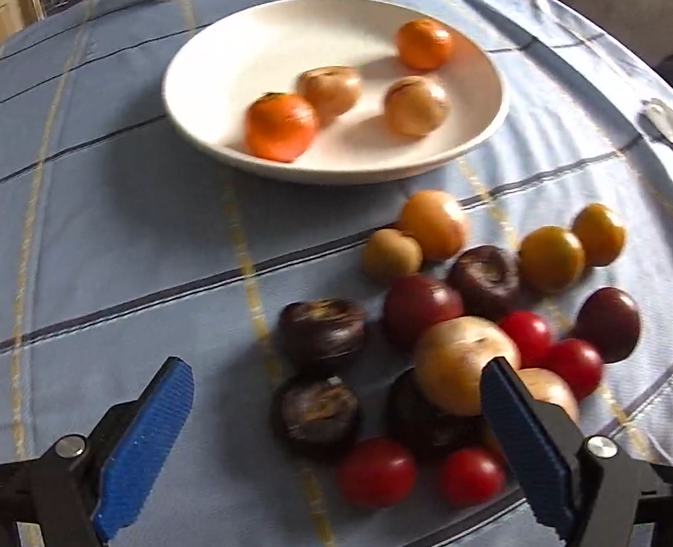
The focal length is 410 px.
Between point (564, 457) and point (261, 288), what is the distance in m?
0.178

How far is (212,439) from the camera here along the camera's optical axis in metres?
0.179

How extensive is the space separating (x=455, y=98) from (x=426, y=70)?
42 millimetres

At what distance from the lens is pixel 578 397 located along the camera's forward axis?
16.6 centimetres

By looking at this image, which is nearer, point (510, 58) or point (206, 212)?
point (206, 212)

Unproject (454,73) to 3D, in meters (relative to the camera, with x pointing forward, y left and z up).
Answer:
(0.307, -0.100, 0.167)

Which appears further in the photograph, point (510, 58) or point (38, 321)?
point (510, 58)

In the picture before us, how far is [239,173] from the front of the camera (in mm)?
264

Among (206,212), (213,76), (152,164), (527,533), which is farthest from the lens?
(213,76)

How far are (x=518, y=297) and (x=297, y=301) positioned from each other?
11.8 cm

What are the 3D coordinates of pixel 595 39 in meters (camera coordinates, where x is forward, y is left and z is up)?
(0.378, -0.328, 0.289)

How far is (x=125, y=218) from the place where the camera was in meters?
0.245

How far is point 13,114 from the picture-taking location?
31.5 cm

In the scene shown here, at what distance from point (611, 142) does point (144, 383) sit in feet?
1.297

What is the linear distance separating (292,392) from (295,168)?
11.3 cm

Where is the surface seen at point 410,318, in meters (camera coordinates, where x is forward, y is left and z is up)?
(0.181, -0.033, -0.020)

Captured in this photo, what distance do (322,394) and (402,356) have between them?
0.160ft

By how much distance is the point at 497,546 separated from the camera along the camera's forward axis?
0.142m

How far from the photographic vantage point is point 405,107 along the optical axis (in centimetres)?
25.0

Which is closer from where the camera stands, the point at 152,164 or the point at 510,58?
the point at 152,164

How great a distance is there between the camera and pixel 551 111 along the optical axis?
0.308 meters

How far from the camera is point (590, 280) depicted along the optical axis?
221mm

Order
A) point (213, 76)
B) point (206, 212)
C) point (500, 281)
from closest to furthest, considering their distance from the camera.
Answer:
point (500, 281) < point (206, 212) < point (213, 76)
